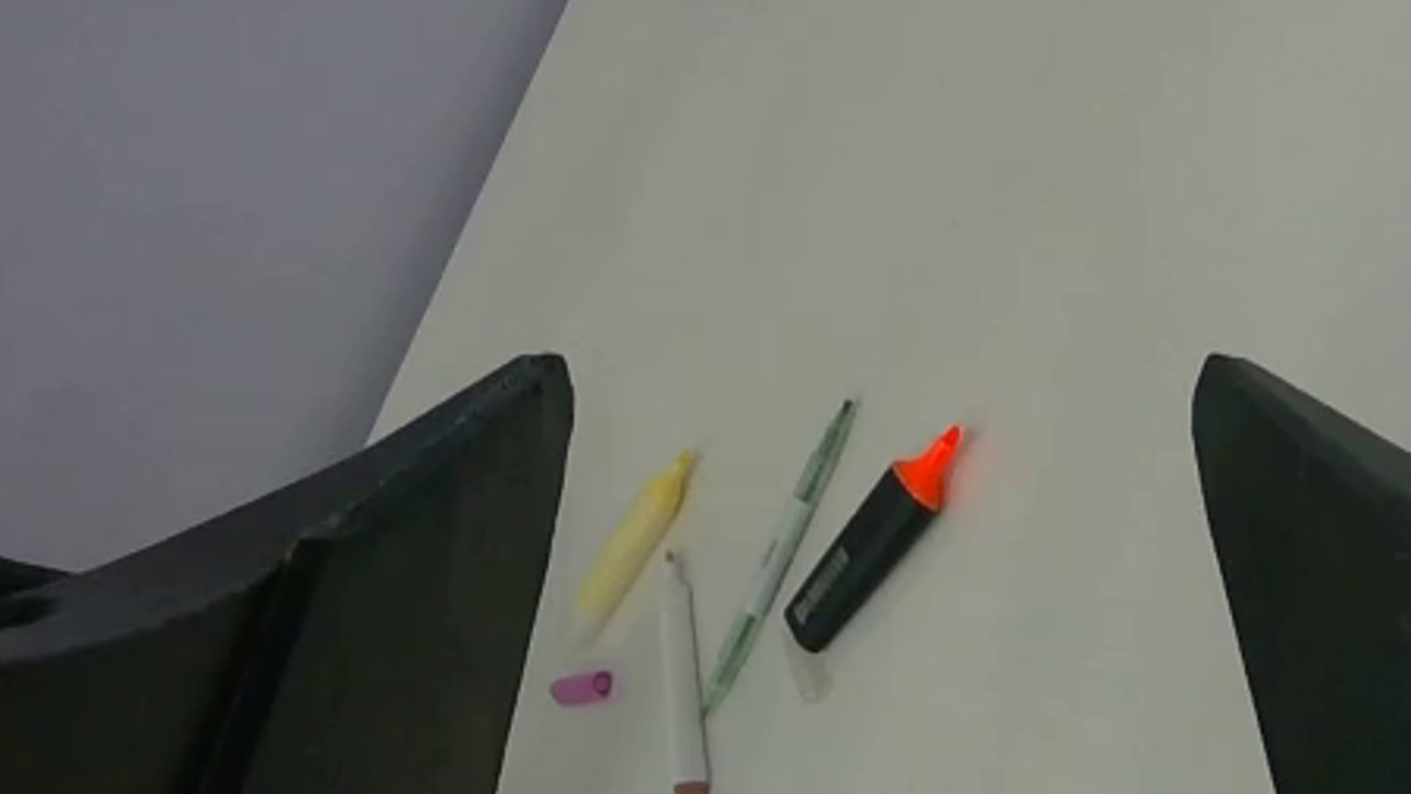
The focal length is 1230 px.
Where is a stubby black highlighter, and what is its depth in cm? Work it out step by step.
Position in the image: (904, 497)
Endpoints: (794, 635), (960, 435)
Apparent span = sqrt((960 - 794)^2 + (635 - 435)^2) = 260 px
Real span: about 9.7 cm
Distance from the camera = focal length * real span / apparent span = 1230 * 9.7 / 260 = 45.9 cm
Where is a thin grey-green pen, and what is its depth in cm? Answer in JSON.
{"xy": [823, 462], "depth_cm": 50.1}
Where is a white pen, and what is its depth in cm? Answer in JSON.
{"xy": [675, 613], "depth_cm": 51.9}
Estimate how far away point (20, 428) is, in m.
0.733
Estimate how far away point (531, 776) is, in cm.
54.8
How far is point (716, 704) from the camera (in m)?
0.484
